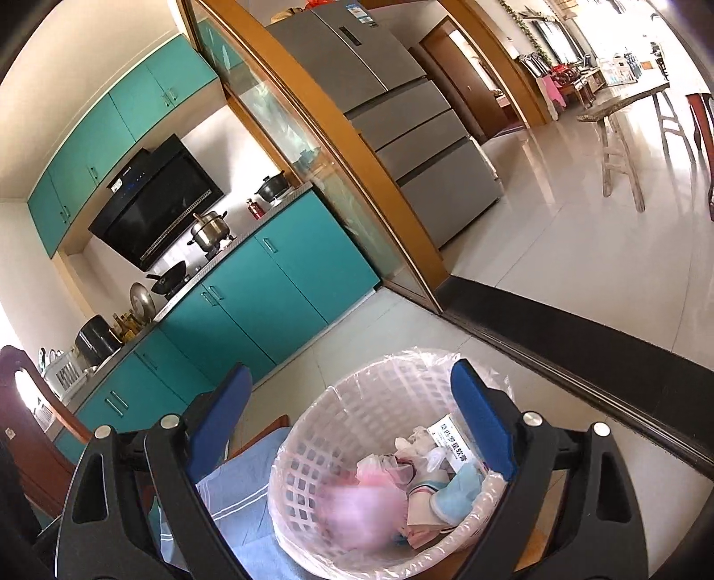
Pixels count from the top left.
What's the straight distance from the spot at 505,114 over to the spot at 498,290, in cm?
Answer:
426.1 centimeters
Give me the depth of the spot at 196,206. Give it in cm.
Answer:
166.1 centimeters
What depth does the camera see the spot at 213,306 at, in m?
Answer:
1.451 meters
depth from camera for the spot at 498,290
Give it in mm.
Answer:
1010 millimeters
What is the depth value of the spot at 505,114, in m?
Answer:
3.384 meters
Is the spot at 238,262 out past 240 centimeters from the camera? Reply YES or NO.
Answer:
NO
